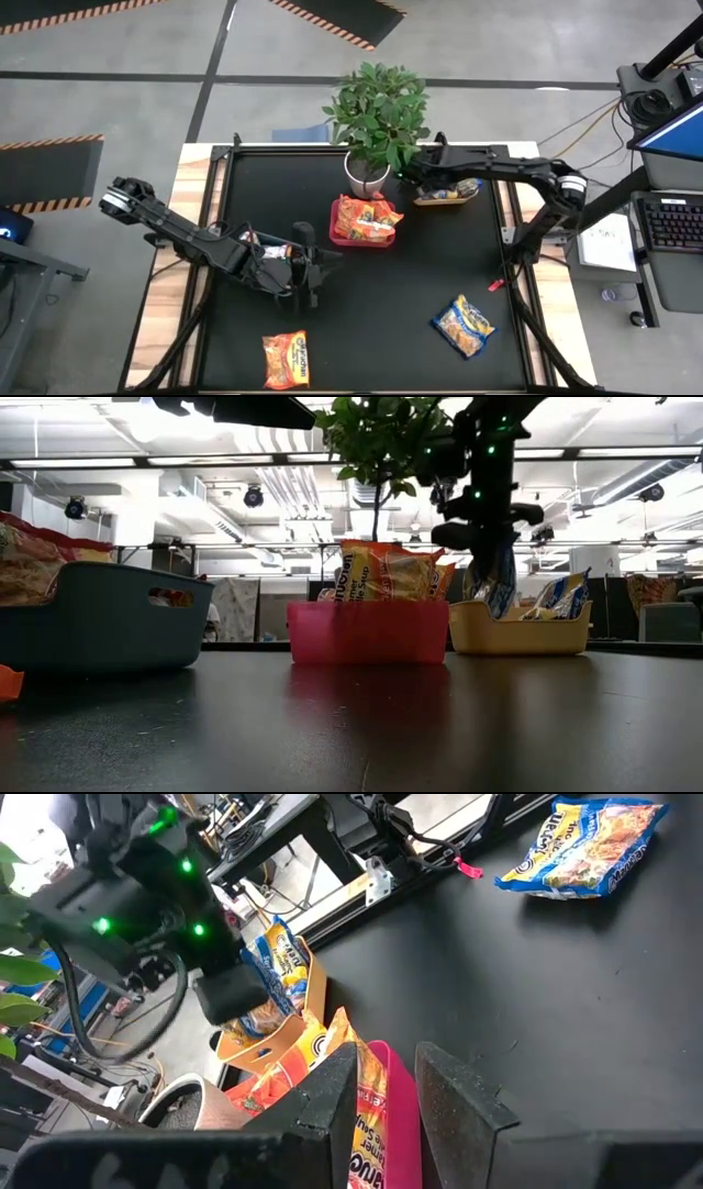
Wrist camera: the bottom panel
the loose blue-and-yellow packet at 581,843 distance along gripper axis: 11.8 inches
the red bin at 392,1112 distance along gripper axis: 5.5 inches
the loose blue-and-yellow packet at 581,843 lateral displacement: 8.8 inches right
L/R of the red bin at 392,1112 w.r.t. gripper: Right
